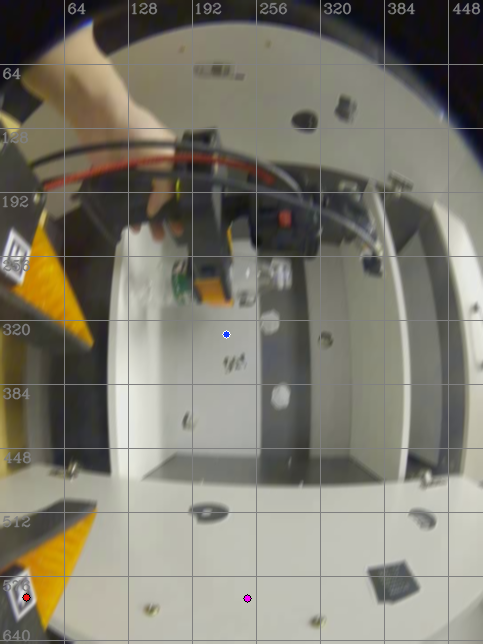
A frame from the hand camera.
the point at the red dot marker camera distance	2.8 cm
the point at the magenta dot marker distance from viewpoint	9.9 cm
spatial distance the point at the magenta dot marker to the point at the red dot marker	13.1 cm
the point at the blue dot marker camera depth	62.4 cm
